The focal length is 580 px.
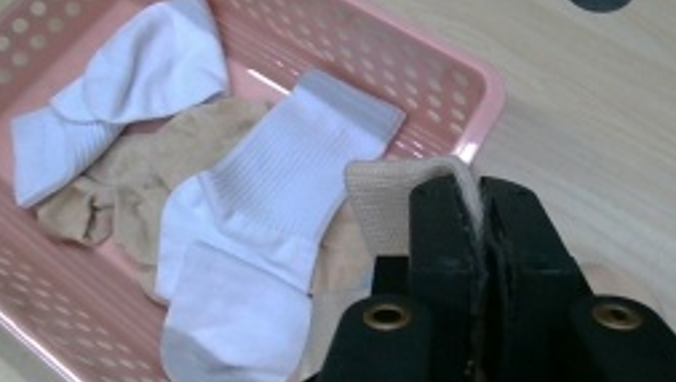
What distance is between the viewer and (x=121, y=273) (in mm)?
344

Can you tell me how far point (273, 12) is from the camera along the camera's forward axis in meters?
0.350

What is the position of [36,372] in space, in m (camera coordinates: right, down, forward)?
(-0.159, 0.097, 0.334)

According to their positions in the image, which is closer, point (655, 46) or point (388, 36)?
point (388, 36)

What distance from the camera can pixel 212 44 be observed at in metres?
0.380

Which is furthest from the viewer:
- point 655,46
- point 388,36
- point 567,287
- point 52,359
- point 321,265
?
point 655,46

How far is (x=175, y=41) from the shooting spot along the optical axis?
385mm

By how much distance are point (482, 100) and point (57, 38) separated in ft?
0.948

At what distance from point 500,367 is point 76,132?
0.339 m

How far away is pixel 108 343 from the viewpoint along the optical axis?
299 mm

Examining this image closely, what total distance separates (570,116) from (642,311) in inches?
11.45

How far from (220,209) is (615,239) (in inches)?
8.43

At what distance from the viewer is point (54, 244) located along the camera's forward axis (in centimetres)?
35.7

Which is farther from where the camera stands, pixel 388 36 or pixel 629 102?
pixel 629 102

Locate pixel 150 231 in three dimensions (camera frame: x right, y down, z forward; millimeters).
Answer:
(-101, 22, 336)

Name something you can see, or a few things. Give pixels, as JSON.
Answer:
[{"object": "ribbed cuff", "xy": [386, 196]}]

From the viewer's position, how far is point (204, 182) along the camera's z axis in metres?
0.314

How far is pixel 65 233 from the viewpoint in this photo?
0.349 m
